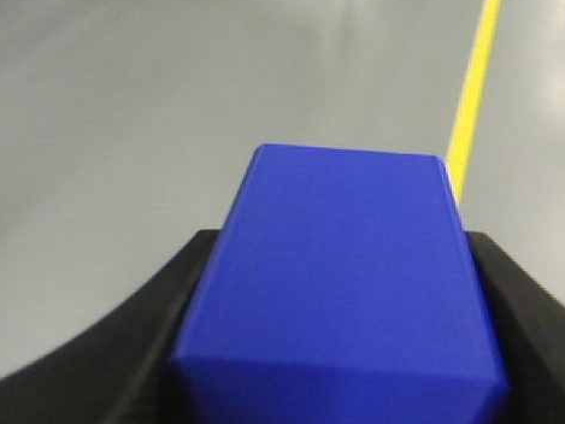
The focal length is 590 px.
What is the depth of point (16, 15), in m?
2.235
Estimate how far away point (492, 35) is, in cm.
226.5
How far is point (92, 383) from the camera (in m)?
0.073
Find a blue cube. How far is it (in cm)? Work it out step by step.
Position in the image: (337, 319)
Edge pixels: (196, 289), (480, 289)
Size in the image = 480 - 196 = 284 px
Real size ≈ 4.6 cm
Distance = focal length · real size / size in the image = 590 · 4.6 / 284 = 9.6 cm
